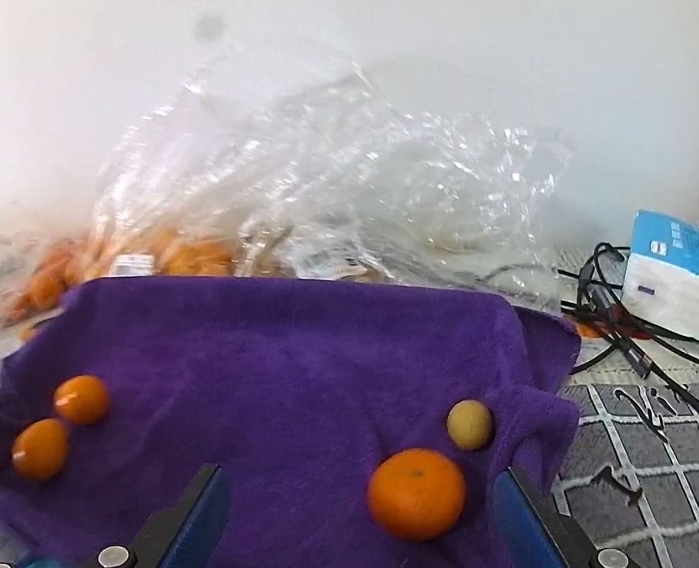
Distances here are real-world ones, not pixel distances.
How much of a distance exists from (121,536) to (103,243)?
0.972 feet

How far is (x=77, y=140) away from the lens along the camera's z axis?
0.397m

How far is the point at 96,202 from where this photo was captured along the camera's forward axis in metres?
0.375

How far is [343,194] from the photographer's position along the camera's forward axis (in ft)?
1.160

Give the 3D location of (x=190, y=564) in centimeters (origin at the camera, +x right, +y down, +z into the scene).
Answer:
(-3.4, 5.6, 7.0)

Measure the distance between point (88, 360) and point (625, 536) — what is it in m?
0.358

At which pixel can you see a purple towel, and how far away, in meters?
(297, 373), 0.259 meters

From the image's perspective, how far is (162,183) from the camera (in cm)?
37.3

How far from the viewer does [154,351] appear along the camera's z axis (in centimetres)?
28.4

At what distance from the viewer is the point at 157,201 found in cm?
37.5

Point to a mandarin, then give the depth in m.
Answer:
[416,495], 0.155 m

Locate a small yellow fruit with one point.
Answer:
(470,423)

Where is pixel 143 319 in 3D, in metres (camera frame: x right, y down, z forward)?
(-0.159, 0.022, 0.305)

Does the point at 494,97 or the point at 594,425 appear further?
the point at 494,97

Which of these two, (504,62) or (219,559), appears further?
(504,62)

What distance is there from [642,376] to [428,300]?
6.32 inches

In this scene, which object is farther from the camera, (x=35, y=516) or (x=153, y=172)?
(x=153, y=172)

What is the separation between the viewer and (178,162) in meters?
0.367

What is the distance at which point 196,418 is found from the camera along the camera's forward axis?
22.9cm

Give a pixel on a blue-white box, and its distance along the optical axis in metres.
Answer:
[674,286], 0.270 metres

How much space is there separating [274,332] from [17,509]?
0.200 metres
